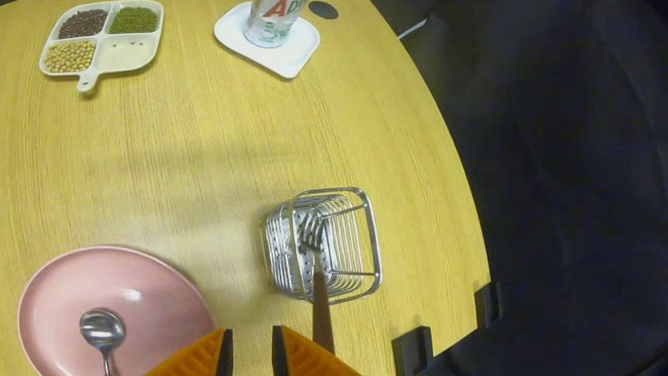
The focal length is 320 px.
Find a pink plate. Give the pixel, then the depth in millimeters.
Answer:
(152, 298), 246 millimeters

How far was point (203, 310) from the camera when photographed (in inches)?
10.06

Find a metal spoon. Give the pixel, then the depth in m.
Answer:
(103, 332), 0.205 m

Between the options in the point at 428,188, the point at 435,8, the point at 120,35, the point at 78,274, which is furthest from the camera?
the point at 435,8

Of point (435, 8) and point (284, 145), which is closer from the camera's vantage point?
point (284, 145)

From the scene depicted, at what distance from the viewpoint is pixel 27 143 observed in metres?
0.224

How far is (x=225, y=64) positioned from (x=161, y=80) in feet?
0.294

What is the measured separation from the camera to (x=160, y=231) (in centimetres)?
27.7

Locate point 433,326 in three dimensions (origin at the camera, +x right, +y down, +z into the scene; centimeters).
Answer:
(15.6, 22.1, 40.6)

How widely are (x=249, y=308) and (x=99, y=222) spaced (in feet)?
0.608

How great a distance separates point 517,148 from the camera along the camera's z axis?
65.5 centimetres

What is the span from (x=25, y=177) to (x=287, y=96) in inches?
13.37

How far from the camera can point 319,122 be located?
0.412 metres

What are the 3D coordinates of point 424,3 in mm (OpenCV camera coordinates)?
(295, -588, 731)

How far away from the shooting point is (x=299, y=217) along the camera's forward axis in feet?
1.140

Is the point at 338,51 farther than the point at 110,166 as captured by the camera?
Yes

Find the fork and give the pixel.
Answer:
(316, 264)

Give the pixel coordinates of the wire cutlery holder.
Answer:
[351,236]

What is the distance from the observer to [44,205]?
220 millimetres

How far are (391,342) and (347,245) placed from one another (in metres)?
0.163

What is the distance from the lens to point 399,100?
506mm
